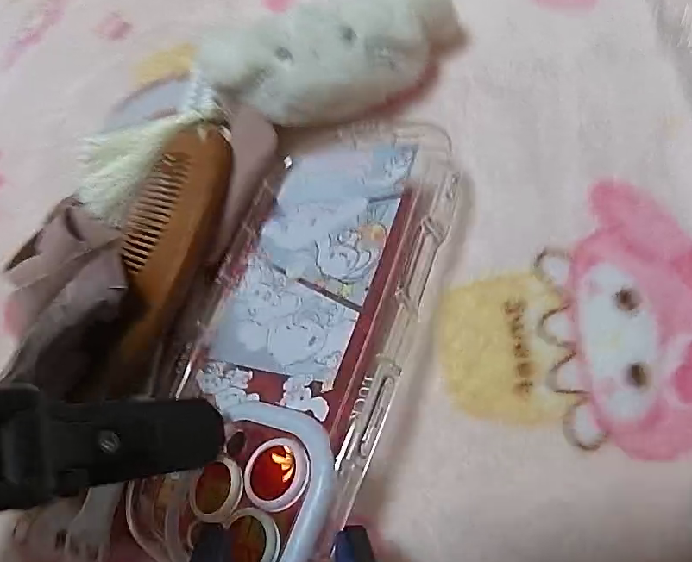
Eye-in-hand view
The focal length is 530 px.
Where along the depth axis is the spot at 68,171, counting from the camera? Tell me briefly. Maybe 0.239 m.
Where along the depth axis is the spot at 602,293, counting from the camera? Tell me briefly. Maybe 0.143 m.
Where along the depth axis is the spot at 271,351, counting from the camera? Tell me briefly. Maybe 0.159 m.
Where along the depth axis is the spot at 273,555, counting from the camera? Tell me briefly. Maybe 0.123 m.
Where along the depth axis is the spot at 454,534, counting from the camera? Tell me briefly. Maybe 0.125 m.
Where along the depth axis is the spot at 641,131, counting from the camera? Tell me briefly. Maybe 0.164 m.
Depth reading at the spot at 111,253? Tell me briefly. It's about 0.192 m away.
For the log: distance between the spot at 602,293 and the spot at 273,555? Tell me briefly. About 0.118 m.
